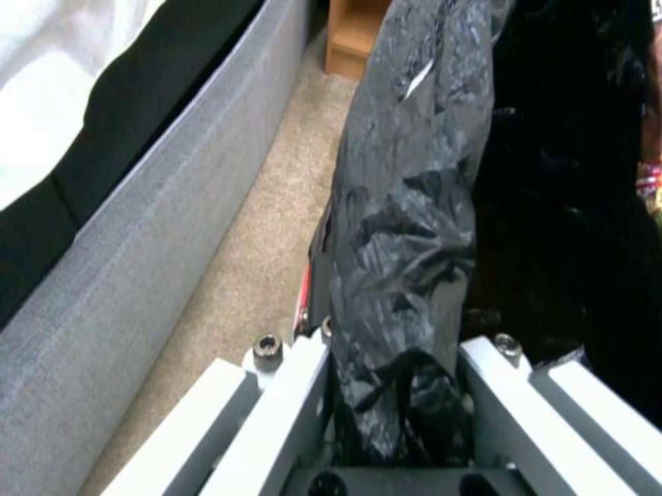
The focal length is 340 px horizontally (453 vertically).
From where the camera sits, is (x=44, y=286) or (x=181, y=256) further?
(x=181, y=256)

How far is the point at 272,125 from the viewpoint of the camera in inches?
26.63

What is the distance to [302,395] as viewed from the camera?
0.08 metres

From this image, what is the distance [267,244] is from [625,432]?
54.7 centimetres

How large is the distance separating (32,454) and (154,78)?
305 millimetres

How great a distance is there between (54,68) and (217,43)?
1.141 feet

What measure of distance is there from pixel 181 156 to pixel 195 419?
15.59 inches

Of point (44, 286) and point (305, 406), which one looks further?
point (44, 286)

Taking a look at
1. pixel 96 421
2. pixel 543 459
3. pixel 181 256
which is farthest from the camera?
pixel 181 256

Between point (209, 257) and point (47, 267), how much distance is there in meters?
0.24

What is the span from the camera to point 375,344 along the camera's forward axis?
77 mm

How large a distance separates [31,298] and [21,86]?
0.19 metres

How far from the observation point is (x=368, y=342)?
77mm

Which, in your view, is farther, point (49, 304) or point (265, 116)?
point (265, 116)

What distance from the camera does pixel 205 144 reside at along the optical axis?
0.45m

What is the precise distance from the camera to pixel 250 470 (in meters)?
0.06

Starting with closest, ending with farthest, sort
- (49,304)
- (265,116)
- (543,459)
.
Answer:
(543,459)
(49,304)
(265,116)

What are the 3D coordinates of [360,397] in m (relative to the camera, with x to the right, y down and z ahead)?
(0.007, 0.026, 0.077)

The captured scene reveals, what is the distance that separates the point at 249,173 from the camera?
2.015 feet

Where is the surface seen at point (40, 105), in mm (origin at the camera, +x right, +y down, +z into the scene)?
(-158, -58, 183)

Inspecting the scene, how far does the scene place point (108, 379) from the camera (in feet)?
1.21

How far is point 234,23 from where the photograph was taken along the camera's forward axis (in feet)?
1.75

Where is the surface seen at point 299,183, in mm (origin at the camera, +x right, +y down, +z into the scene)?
(-60, -94, 673)
